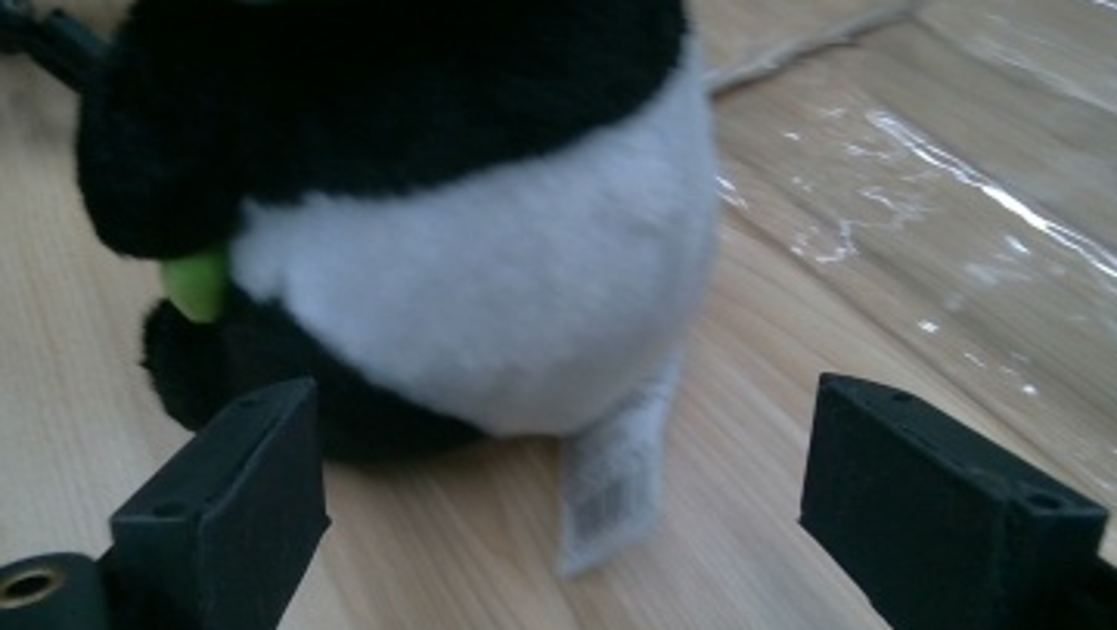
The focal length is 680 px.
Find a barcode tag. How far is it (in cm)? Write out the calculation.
Position in the image: (612, 451)
Edges: (564, 458), (659, 472)
Size in the image = sqrt((659 - 564)^2 + (472 - 458)^2) = 96 px
Real size ≈ 2.5 cm
Depth = focal length * real size / size in the image = 680 * 2.5 / 96 = 17.7 cm
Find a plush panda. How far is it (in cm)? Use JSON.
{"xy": [401, 172], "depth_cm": 12.1}
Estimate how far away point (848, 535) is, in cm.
8.7
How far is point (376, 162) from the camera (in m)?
0.121
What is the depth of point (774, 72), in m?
0.300
